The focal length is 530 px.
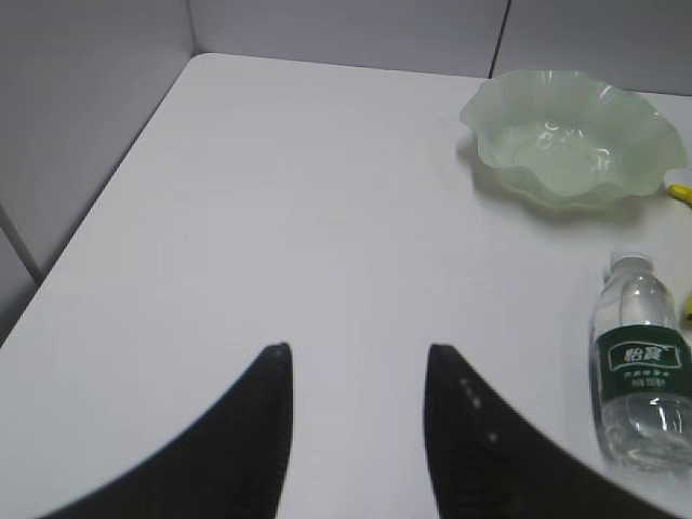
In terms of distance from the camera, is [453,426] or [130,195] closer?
[453,426]

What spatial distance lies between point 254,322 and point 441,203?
0.220 m

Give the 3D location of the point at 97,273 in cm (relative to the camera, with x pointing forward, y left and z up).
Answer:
(44.9, 20.8, -2.7)

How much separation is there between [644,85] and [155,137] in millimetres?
597

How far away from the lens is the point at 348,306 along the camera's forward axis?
0.433 metres

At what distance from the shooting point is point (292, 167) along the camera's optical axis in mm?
553

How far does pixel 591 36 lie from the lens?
0.641 metres

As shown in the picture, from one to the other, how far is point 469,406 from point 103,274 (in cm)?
42.3

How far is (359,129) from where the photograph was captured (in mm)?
604

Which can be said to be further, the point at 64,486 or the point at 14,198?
the point at 14,198

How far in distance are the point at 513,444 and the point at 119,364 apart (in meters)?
0.371

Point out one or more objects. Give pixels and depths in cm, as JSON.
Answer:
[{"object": "bottle", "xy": [639, 373], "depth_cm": 34.8}]

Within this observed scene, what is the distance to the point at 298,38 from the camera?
68.7 centimetres

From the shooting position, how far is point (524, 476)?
7.0 cm

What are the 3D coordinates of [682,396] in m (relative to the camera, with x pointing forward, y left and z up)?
(0.332, -0.208, -0.096)

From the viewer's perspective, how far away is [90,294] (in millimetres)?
433

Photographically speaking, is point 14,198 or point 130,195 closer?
point 14,198

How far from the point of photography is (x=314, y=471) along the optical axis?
34.4 cm
